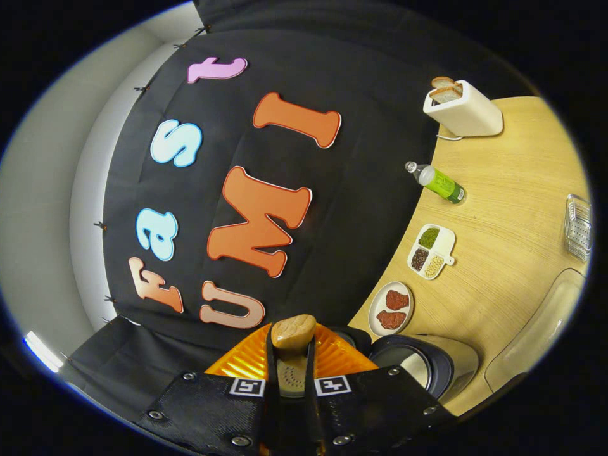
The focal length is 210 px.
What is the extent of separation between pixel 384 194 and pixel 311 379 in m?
0.715

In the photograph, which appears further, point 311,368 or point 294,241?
point 294,241

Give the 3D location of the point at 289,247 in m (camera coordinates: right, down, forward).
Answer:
(-0.053, 0.078, 0.717)

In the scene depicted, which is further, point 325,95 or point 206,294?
point 206,294

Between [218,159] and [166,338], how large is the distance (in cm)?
110.2

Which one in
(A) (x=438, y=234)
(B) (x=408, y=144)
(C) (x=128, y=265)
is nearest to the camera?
(A) (x=438, y=234)

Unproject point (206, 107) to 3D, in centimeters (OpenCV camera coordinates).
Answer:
(-34.6, -50.9, 55.6)

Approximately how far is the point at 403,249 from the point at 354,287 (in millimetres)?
264

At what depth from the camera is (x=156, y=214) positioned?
655 mm

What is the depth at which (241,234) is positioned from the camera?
0.690 m

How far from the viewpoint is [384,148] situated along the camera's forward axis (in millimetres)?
639

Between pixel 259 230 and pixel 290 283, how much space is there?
0.874 feet

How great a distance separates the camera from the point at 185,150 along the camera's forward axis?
597 mm

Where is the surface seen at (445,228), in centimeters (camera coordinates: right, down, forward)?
(41.3, 0.0, 48.3)

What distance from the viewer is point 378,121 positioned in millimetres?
610

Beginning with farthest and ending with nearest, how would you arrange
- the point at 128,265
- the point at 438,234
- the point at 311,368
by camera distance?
the point at 128,265 → the point at 438,234 → the point at 311,368

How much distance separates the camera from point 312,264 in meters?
0.741

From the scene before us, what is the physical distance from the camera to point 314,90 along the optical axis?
22.28 inches

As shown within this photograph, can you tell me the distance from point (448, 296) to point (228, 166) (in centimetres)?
80.1

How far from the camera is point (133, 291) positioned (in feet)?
2.398

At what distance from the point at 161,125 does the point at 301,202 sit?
2.217ft

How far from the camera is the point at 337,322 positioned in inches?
33.48

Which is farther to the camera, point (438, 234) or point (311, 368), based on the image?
point (438, 234)
